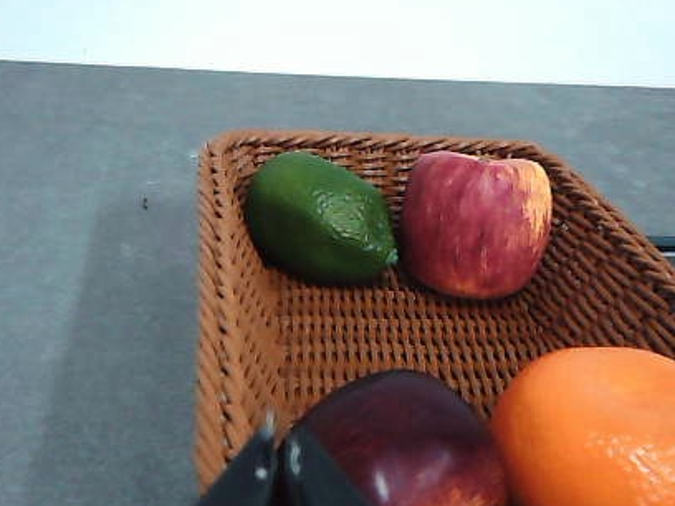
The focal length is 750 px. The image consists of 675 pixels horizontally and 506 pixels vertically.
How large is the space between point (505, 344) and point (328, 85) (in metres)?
0.425

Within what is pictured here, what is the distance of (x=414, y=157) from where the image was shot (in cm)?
42.3

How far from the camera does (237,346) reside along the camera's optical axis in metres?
0.241

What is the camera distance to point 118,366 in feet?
1.072

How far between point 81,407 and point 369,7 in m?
0.519

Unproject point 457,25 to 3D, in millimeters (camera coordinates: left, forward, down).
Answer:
(-113, 733, -216)

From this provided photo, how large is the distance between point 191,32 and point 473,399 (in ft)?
1.629

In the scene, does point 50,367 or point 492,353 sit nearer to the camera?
point 50,367

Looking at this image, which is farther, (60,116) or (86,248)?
(60,116)

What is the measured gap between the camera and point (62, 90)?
0.632 meters

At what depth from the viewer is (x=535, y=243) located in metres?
0.354

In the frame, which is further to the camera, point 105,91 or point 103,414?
point 105,91

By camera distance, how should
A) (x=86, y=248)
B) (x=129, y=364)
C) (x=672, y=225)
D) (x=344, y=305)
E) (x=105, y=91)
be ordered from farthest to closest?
(x=105, y=91), (x=672, y=225), (x=86, y=248), (x=344, y=305), (x=129, y=364)

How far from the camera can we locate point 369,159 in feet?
1.374

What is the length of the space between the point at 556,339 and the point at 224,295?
17.2 centimetres

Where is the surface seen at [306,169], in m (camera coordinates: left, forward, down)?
(0.015, 0.368, -0.041)

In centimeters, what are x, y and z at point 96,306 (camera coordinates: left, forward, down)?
(11.9, 36.4, 2.7)

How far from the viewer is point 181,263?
408 millimetres

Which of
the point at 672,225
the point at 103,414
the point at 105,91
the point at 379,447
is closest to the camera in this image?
the point at 379,447

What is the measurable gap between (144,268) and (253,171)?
79 mm

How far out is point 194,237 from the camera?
17.10 inches

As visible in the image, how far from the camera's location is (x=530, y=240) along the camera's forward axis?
351 millimetres

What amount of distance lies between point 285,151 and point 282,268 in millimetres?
68
